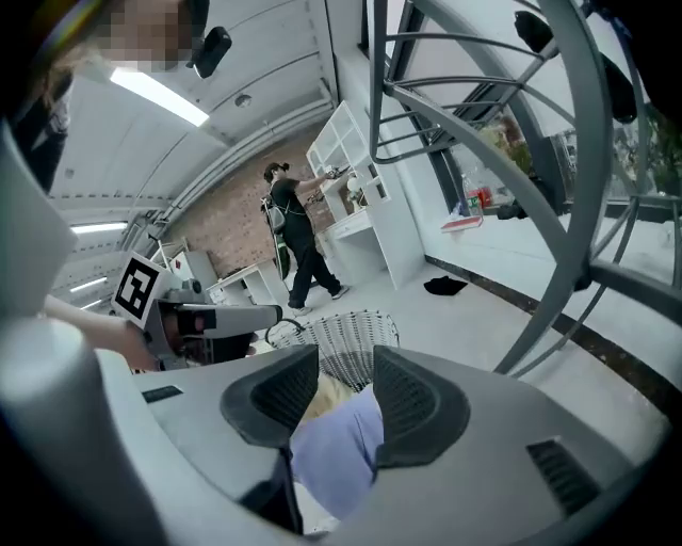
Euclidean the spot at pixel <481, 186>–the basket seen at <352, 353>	61.9 in
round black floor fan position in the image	no round black floor fan in this image
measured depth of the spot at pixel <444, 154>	45.1 in
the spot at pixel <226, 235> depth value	107.6 in
